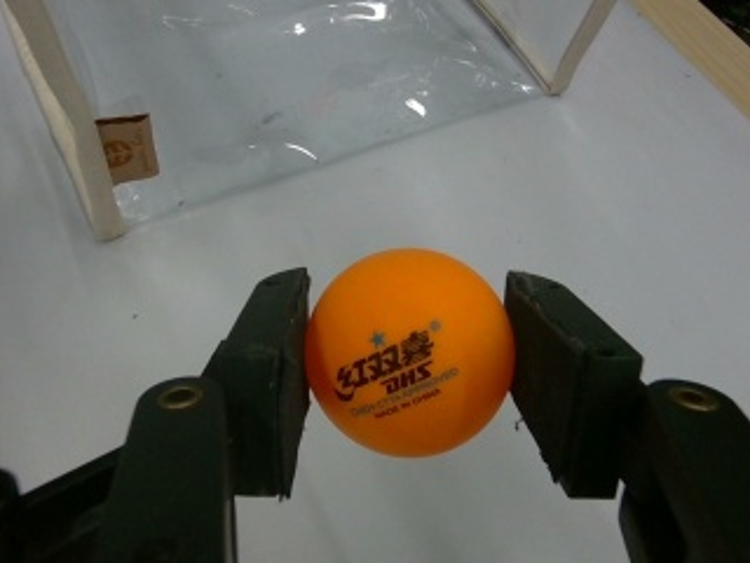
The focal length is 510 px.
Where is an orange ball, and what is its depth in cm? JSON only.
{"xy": [408, 346], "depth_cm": 7.0}
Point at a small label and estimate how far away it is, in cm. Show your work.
Location: (125, 132)
Edges: (107, 152), (152, 143)
Size in the image = sqrt((152 - 107)^2 + (152 - 143)^2) = 46 px
True size: about 1.5 cm
Distance from the camera = focal length * true size / size in the image = 510 * 1.5 / 46 = 16.6 cm
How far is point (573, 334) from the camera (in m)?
0.072
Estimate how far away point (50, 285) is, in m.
0.195
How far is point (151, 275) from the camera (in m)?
0.203
